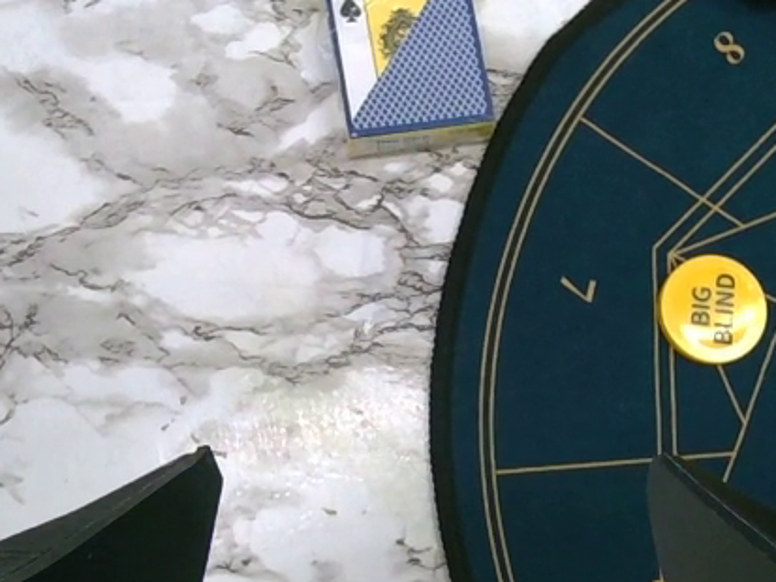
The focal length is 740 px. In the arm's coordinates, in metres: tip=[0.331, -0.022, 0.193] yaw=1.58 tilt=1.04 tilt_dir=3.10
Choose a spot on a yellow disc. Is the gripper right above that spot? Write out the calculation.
Yellow disc: pixel (711, 299)
Where the gripper would land: (414, 487)
Gap right in the image: about 0.134 m
Gap up in the image: about 0.086 m
Image right, in the arm's axes = (cos(yaw), sin(yaw)) = (cos(1.58), sin(1.58)) = (-0.009, 1.000)
Image up, in the arm's axes = (-sin(yaw), cos(yaw)) = (-1.000, -0.009)
Move = gap right * image right + gap up * image up = 0.134 * (-0.009, 1.000) + 0.086 * (-1.000, -0.009) = (-0.087, 0.133) m
Goal = tip + move = (0.331, -0.022) + (-0.087, 0.133) = (0.244, 0.111) m
Distance to move = sqrt((-0.087)^2 + 0.133^2) = 0.159 m
Lined up (within 0.02 m)? 0.159 >= 0.02, so no
